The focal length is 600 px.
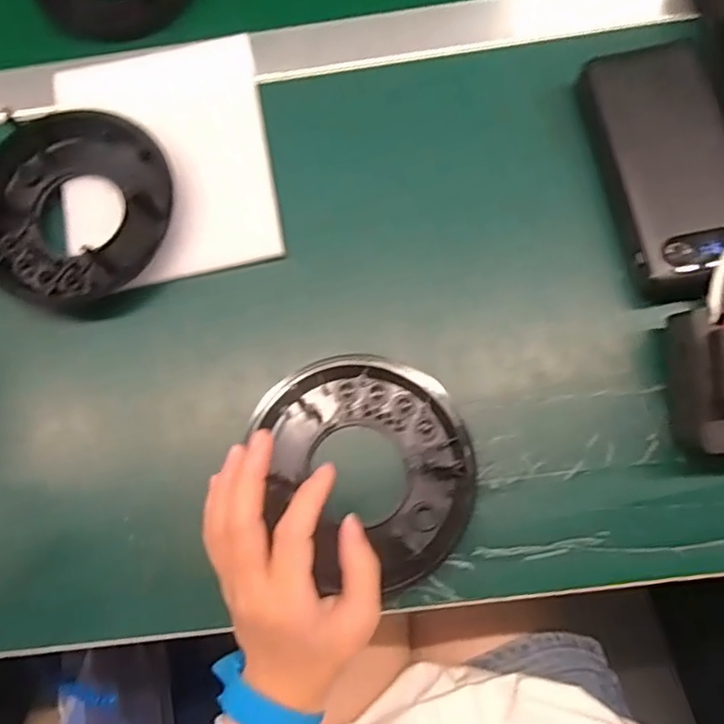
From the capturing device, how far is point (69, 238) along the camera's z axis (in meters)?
0.380

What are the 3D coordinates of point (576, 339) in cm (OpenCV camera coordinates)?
(12.6, -1.3, 35.6)

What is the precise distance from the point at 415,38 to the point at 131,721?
0.595m

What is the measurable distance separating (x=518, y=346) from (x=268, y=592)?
0.196 meters

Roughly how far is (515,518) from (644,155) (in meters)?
0.225

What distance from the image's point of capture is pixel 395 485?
1.113 feet

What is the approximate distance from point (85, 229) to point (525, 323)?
28.3 centimetres

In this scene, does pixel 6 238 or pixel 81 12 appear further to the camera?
pixel 81 12

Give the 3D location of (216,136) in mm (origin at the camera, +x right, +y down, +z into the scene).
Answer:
(-97, -149, 395)

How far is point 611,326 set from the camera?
1.168ft

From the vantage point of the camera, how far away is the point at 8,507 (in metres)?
0.427

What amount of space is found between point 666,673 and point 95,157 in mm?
792

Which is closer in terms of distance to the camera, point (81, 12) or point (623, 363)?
point (623, 363)

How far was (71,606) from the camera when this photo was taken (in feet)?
1.469

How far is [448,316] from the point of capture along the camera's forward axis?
0.361 metres

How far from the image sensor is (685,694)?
2.275ft

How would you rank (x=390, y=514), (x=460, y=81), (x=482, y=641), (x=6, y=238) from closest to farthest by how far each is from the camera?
(x=390, y=514), (x=6, y=238), (x=460, y=81), (x=482, y=641)

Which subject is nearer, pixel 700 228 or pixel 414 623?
pixel 700 228

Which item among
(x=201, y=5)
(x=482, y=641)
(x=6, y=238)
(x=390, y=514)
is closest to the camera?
(x=390, y=514)

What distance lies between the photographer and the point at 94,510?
1.500 feet

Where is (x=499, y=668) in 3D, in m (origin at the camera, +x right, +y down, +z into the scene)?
(0.102, 0.230, 0.447)

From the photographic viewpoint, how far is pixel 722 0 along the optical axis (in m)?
0.382
